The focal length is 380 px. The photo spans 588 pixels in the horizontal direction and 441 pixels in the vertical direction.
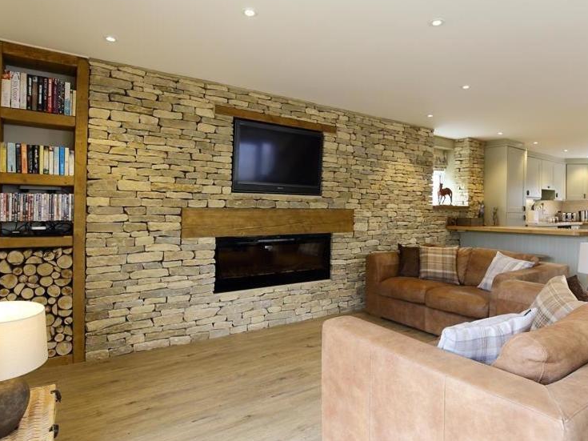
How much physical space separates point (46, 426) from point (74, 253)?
1.76 metres

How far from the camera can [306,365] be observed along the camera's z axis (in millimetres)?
3232

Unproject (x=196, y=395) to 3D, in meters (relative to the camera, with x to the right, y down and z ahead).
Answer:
(-0.67, 1.21, 2.75)

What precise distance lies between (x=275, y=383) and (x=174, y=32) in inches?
104

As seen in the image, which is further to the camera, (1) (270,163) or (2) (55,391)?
(1) (270,163)

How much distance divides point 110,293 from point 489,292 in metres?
3.57

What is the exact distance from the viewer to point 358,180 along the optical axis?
4.88 meters

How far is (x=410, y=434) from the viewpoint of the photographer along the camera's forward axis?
1.39 m

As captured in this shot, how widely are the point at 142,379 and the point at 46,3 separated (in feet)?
8.61

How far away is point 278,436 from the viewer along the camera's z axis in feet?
7.43

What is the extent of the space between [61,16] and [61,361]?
2.61 meters

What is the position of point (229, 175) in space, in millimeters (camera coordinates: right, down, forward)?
(-654, -463, 3935)

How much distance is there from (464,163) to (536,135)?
1169 mm

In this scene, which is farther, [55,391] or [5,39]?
[5,39]

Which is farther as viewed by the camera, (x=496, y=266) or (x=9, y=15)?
(x=496, y=266)

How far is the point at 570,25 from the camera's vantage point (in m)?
2.30

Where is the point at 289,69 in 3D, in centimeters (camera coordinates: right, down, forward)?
(-4, -134, 333)

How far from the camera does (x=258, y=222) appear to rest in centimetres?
410

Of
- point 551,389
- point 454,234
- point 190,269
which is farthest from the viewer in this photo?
point 454,234

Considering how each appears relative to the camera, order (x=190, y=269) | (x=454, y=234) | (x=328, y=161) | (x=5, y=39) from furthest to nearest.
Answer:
1. (x=454, y=234)
2. (x=328, y=161)
3. (x=190, y=269)
4. (x=5, y=39)

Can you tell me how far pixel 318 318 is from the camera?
458cm

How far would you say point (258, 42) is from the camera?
2781 mm

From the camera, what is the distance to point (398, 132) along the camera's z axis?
207 inches
